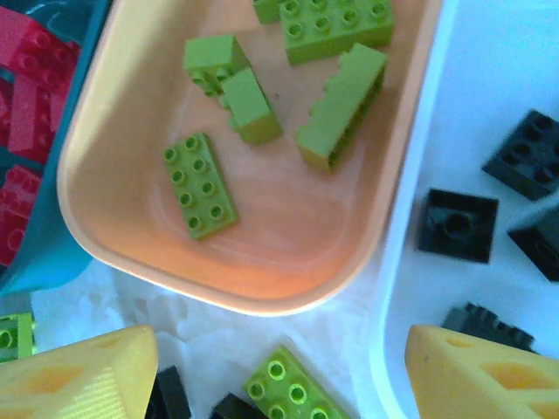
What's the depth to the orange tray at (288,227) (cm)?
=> 20.7cm.
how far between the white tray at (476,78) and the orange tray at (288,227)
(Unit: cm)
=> 13.7cm.
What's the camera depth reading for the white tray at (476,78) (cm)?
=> 19.3cm.
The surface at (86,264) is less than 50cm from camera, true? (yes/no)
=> Yes.
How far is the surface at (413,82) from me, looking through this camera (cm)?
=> 13.9cm.
